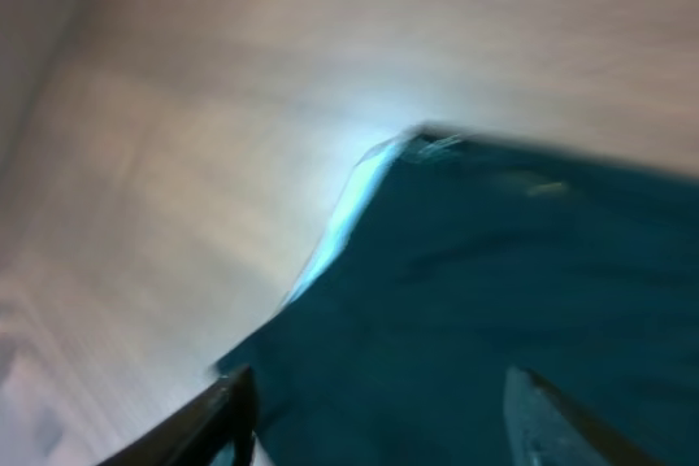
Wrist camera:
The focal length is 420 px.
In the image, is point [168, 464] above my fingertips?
No.
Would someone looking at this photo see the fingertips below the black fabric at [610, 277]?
Yes.
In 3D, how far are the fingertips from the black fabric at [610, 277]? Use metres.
About 0.178 m.
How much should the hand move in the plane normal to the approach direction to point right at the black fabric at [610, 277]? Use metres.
Right by 0.118 m, down by 0.045 m.
